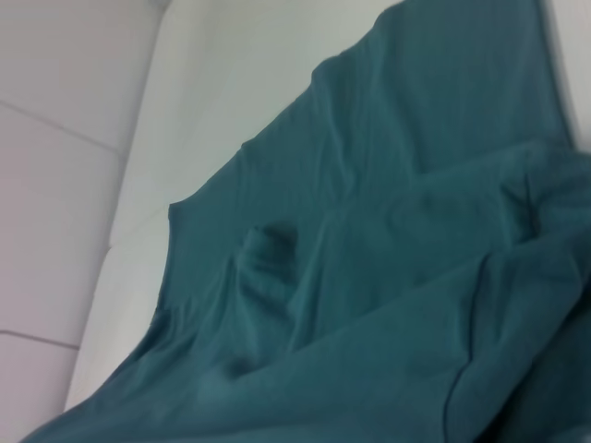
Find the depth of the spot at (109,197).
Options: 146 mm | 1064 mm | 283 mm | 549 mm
1064 mm
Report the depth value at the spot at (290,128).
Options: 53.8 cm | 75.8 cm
53.8 cm
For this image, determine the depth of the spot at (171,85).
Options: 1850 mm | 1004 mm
1004 mm
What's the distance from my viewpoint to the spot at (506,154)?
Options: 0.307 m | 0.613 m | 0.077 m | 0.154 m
0.307 m
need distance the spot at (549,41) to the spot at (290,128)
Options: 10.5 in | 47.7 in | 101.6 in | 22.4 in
10.5 in
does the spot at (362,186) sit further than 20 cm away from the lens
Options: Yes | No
Yes
